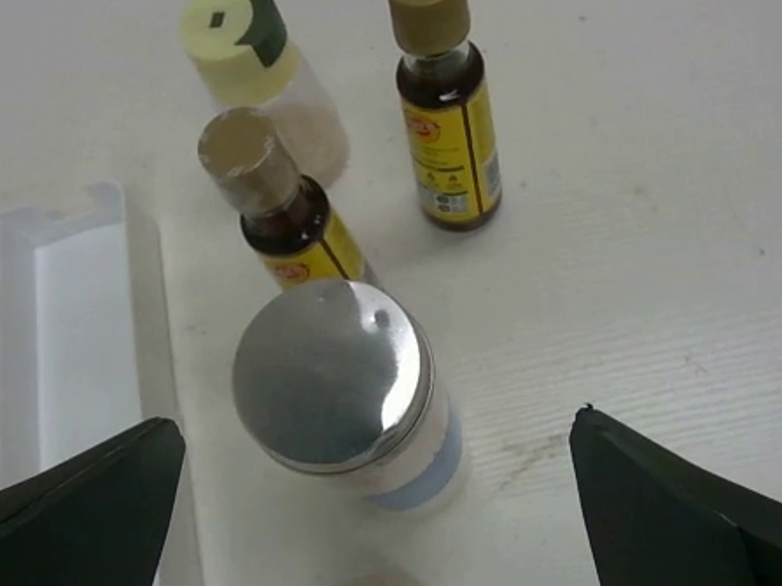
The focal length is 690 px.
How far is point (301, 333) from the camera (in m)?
0.20
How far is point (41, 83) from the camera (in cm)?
46.6
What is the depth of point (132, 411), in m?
0.37
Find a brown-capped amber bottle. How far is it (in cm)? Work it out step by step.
Position in the image: (441, 83)
Endpoints: (401, 95), (485, 82)
Size in pixels = √((485 − 401)² + (95 − 82)²) = 85 px
Physical size ≈ 3.5 cm
Depth = focal length × physical size / size in pixels = 690 × 3.5 / 85 = 28.4 cm
